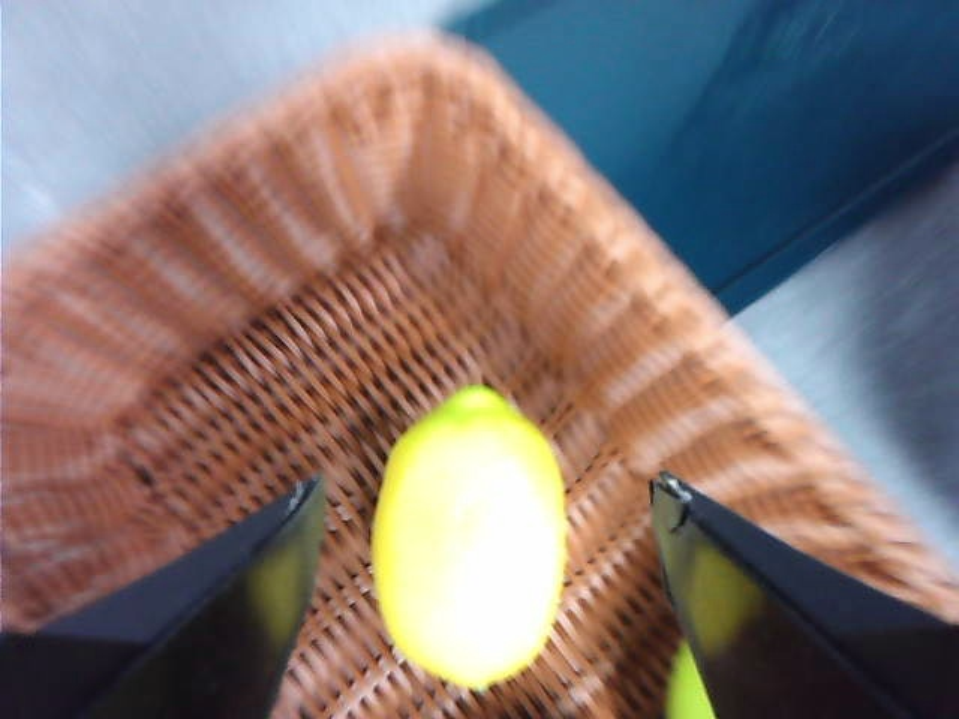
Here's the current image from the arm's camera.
**Along the viewing direction, how far away is the basket seen at (391, 238)?**
10.2 in

**Estimate the left/right move needed to align the gripper with the basket seen at (391, 238).**
1.5 in to the left

**From the gripper's perspective, how far above or below its aim is the basket seen at (391, 238)?**
0.9 in up

